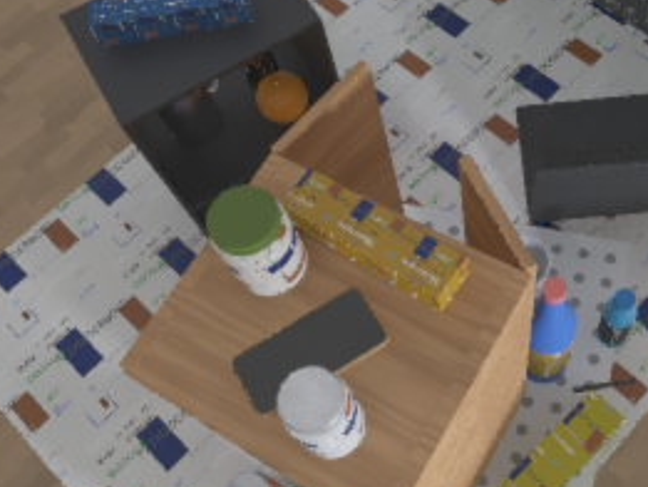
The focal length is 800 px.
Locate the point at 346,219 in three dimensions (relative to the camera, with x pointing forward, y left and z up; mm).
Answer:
(772, -23, 22)

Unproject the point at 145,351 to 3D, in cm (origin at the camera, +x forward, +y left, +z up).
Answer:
(79.7, 16.9, -10.5)

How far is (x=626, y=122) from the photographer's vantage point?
4.430 feet

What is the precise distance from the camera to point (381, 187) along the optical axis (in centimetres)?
109.3

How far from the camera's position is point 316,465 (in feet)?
2.341

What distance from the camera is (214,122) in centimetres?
122.2

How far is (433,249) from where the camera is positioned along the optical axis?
0.740 m

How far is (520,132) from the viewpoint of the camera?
1.385 meters

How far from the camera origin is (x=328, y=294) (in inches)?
30.87

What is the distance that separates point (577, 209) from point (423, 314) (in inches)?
24.00

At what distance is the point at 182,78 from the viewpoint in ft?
3.354

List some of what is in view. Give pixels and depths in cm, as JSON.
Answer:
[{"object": "box", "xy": [376, 239], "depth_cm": 75.6}, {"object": "phone", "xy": [311, 341], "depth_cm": 75.8}, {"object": "laptop", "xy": [629, 140], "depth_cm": 133.5}, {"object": "bottle", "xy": [549, 331], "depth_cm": 101.2}]
